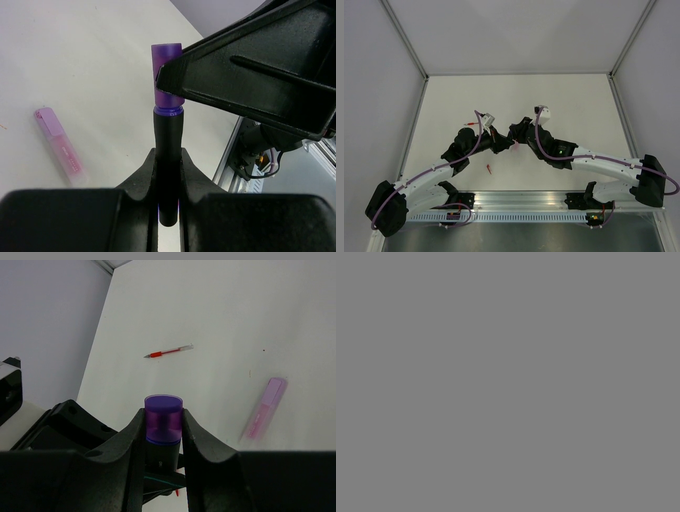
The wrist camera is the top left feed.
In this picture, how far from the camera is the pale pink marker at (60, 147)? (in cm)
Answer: 26.7cm
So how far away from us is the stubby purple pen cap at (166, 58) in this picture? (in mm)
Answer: 96mm
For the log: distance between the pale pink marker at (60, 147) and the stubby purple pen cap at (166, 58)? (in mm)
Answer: 230mm
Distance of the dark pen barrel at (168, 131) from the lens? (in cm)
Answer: 10.6cm
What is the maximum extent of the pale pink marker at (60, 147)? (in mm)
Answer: 111mm
